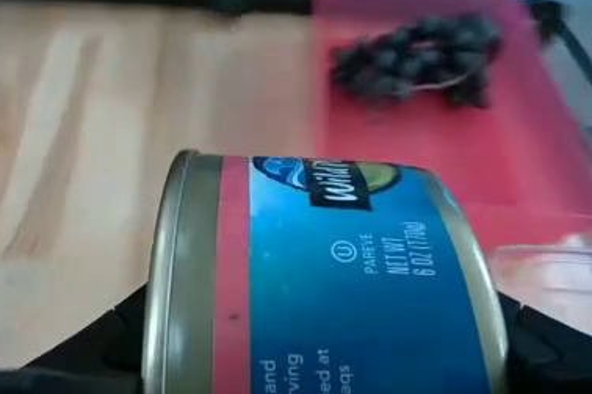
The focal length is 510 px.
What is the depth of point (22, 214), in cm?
35.2
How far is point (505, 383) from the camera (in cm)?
6.3
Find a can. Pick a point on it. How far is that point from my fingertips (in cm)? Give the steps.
Where the fingertips would meet: at (312, 269), depth ≈ 10.9 cm
Can: at (326, 330), depth ≈ 5.6 cm
Ahead = object depth - fingertip depth = 5.6 - 10.9 = -5.3 cm
Right of the fingertips ≈ -0.4 cm
Down from the fingertips ≈ -0.2 cm
Straight-line distance = √(ahead² + right² + down²) = √((-5.3)² + (-0.4)² + (-0.2)²) = 5.3 cm
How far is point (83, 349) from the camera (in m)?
0.063
